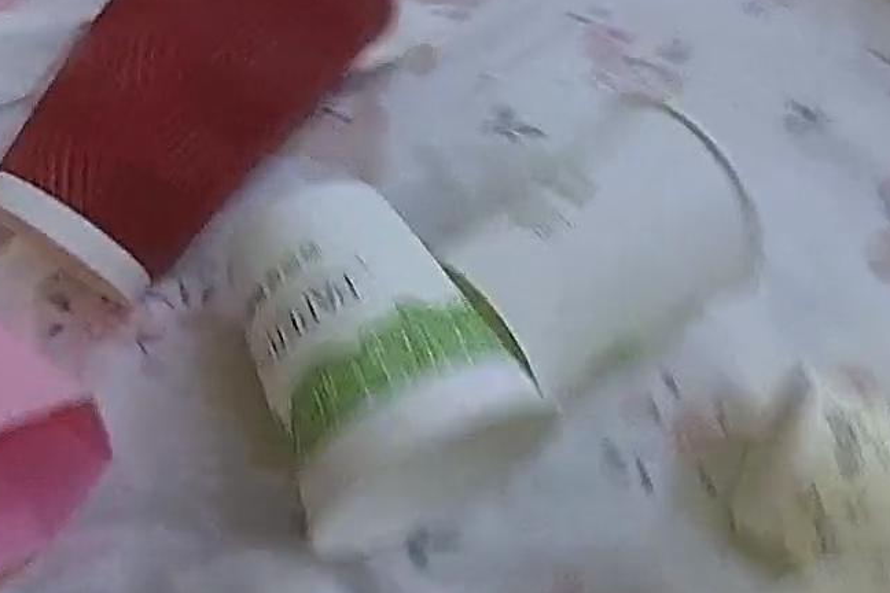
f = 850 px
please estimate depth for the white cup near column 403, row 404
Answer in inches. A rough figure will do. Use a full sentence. From where the picture was taken, the white cup near column 403, row 404 is about 7 in away.
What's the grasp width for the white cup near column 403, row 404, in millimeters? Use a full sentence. The physical width of the white cup near column 403, row 404 comes out to 58 mm.
